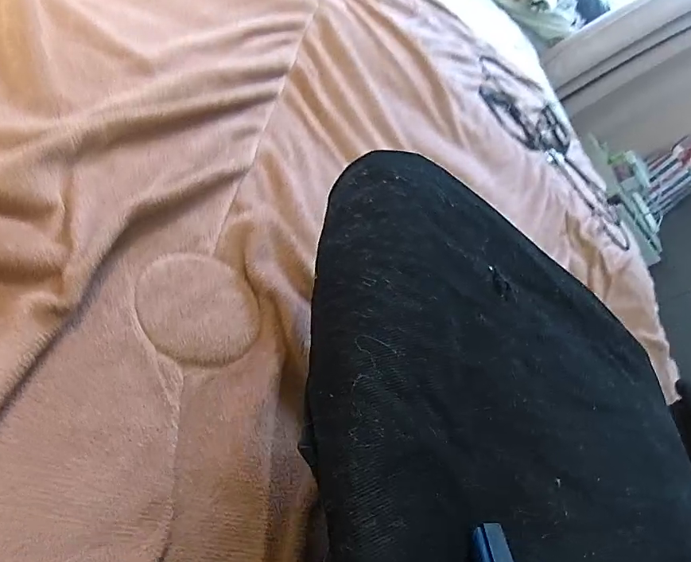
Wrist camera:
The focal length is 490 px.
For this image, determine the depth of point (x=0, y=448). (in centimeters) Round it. It's roughly 11 cm from the lens.
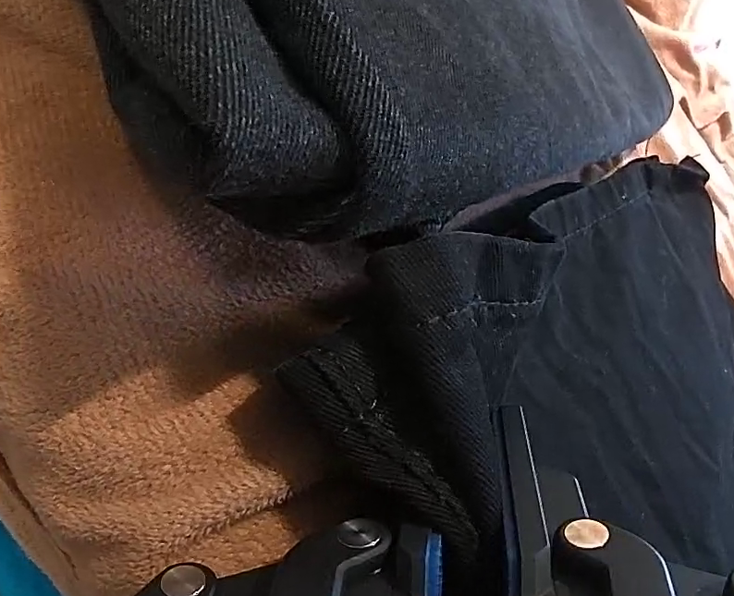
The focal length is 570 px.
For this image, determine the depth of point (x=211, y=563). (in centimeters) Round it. It's roughly 8 cm from the lens.
